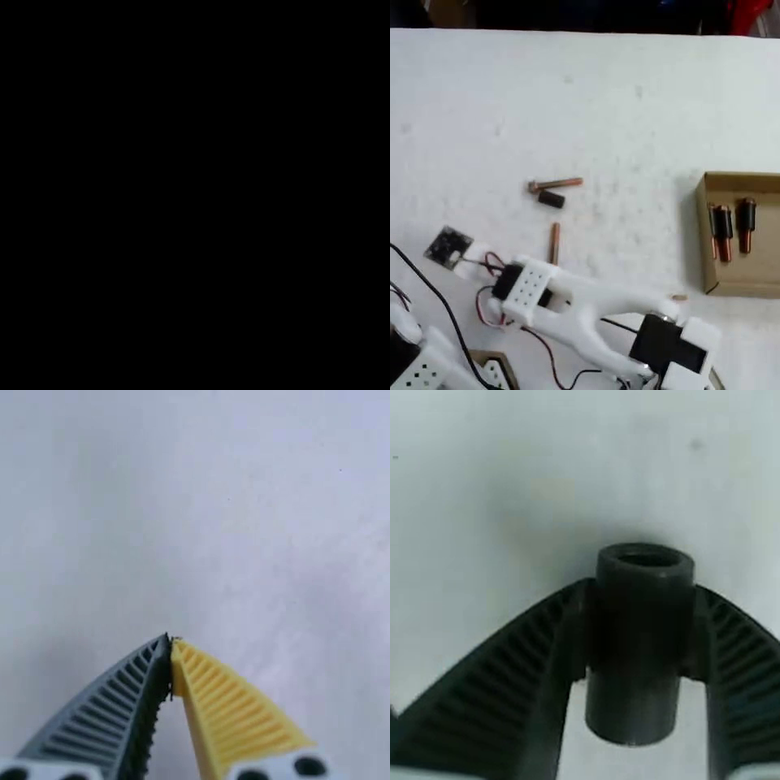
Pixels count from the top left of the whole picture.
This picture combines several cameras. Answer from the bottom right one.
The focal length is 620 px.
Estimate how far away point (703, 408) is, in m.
0.116
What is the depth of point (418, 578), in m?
0.125
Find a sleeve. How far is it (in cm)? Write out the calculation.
Position in the image: (641, 654)
Edges: (634, 746), (648, 543)
Size in the image = sqrt((648 - 634)**2 + (746 - 543)**2) = 203 px
Actual size ~ 3.9 cm
Depth = focal length * actual size / size in the image = 620 * 3.9 / 203 = 11.9 cm
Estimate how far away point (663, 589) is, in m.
0.112
